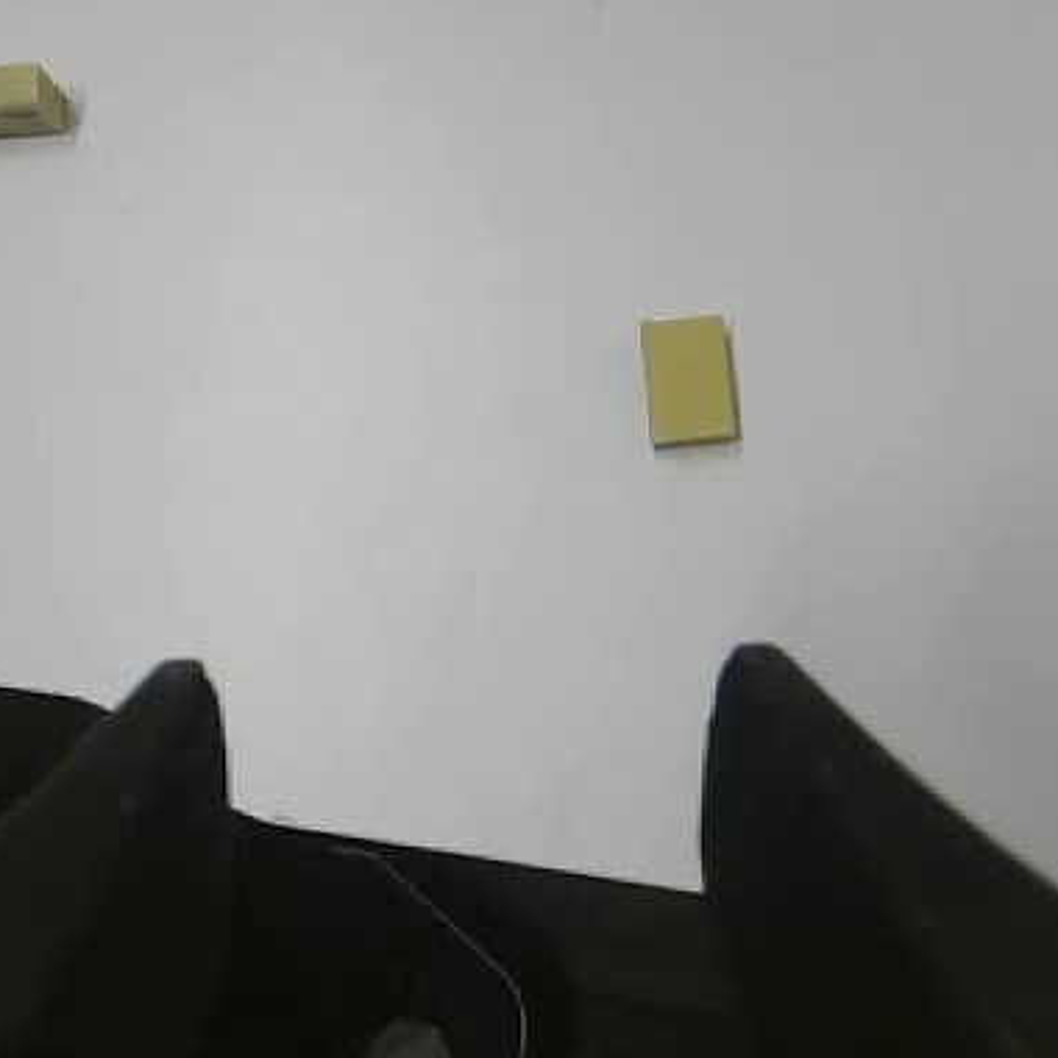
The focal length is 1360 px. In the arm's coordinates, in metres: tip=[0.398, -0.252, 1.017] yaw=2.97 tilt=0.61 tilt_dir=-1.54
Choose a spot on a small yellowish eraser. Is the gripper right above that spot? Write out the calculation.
Small yellowish eraser: at (689, 374)
Where the gripper would land: (577, 723)
Gap right in the picture ≈ 0.031 m
Gap up in the picture ≈ 0.086 m
Picture right, in the arm's axes = (cos(yaw), sin(yaw)) = (cos(2.97), sin(2.97)) = (-0.985, 0.171)
Picture up, in the arm's axes = (-sin(yaw), cos(yaw)) = (-0.171, -0.985)
Move = gap right · picture right + gap up · picture up = 0.031 · (-0.985, 0.171) + 0.086 · (-0.171, -0.985) = (-0.045, -0.079) m
New position = tip + move = (0.398, -0.252) + (-0.045, -0.079) = (0.353, -0.331) m
Distance to move = √((-0.045)² + (-0.079)²) = 0.091 m
Lined up (within 0.02 m)? 0.091 ≥ 0.02, so no
